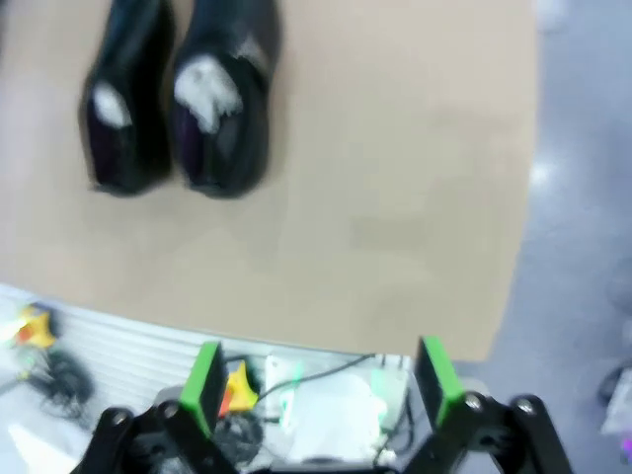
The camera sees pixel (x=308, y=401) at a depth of 53.4cm.
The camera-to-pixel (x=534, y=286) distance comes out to 126.4cm.
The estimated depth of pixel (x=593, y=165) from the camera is 108.7cm.
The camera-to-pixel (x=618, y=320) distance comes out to 124.7cm.
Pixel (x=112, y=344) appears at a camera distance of 63.5cm.
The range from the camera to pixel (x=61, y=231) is 41.9cm.
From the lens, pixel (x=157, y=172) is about 32.8cm away.
